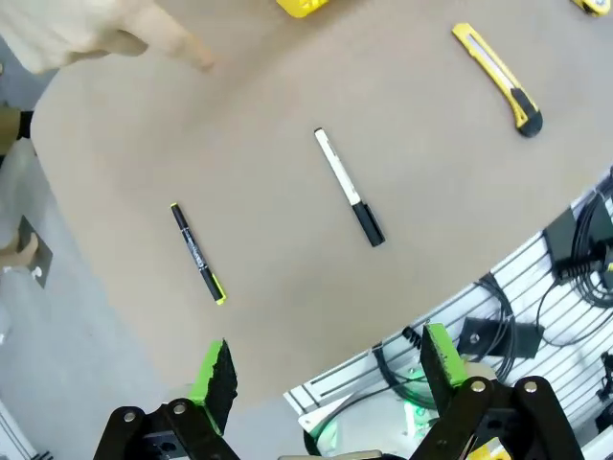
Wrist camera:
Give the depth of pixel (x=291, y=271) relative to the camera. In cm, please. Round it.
approx. 39 cm

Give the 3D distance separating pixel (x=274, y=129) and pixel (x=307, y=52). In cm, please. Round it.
approx. 10 cm

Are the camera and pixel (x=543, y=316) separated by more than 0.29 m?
yes

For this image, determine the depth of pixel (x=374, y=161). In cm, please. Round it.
approx. 36 cm

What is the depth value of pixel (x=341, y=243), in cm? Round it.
approx. 38 cm

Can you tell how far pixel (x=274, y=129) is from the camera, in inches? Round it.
approx. 15 in

